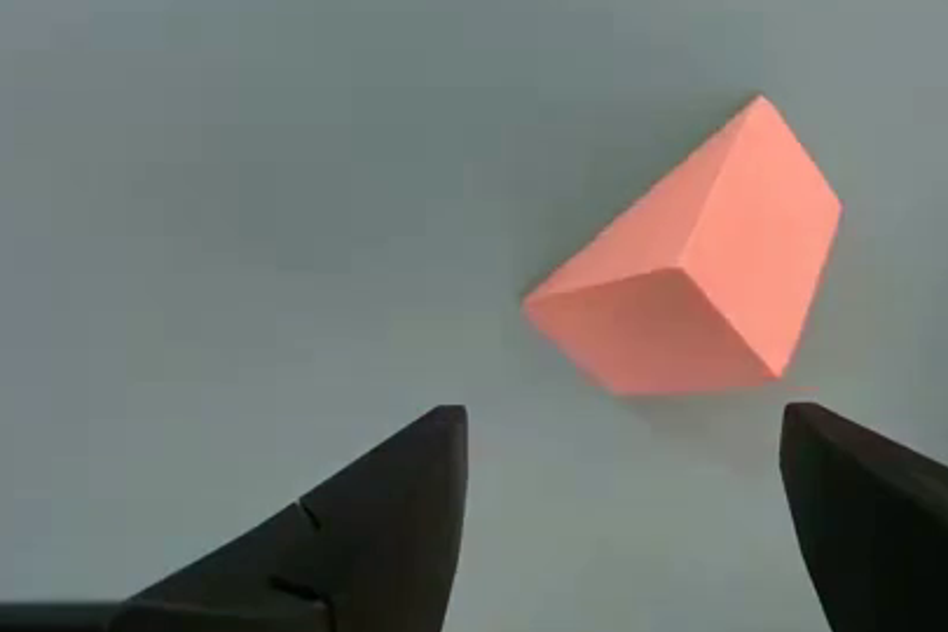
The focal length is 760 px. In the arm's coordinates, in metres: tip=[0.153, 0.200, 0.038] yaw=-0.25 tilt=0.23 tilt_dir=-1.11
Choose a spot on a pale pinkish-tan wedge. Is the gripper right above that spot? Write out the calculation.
Pale pinkish-tan wedge: at (694, 251)
Spot straight below the gripper: (598, 319)
Offset right in the image ~ 0.012 m
Offset up in the image ~ 0.019 m
Image right, in the arm's axes = (cos(yaw), sin(yaw)) = (cos(-0.25), sin(-0.25)) = (0.969, -0.247)
Image up, in the arm's axes = (-sin(yaw), cos(yaw)) = (0.247, 0.969)
Move = offset right * image right + offset up * image up = 0.012 * (0.969, -0.247) + 0.019 * (0.247, 0.969) = (0.016, 0.015) m
Target = tip + move = (0.153, 0.200) + (0.016, 0.015) = (0.169, 0.215) m
Distance to move = sqrt(0.016**2 + 0.015**2) = 0.022 m
Lined up (within 0.02 m)? 0.022 >= 0.02, so no
